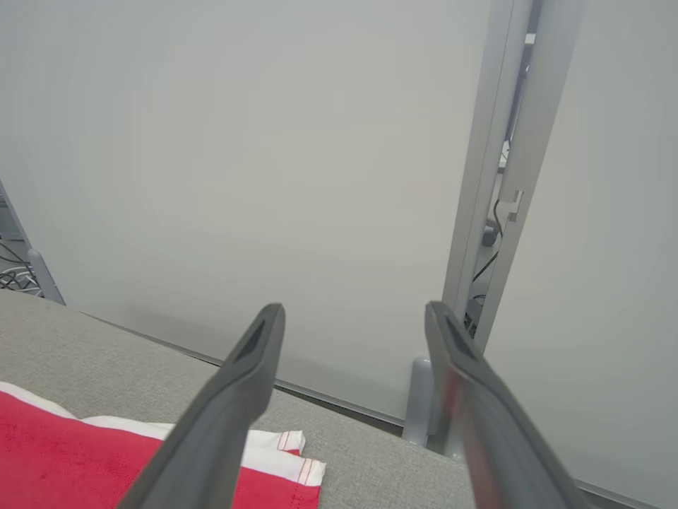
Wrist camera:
3D dist pixel (344, 37) to pixel (518, 302) (cm) = 37.2
3D dist pixel (385, 95) to pixel (14, 365) (cm) = 50.9
3D dist pixel (433, 76) to pixel (104, 375) (cm) = 46.5
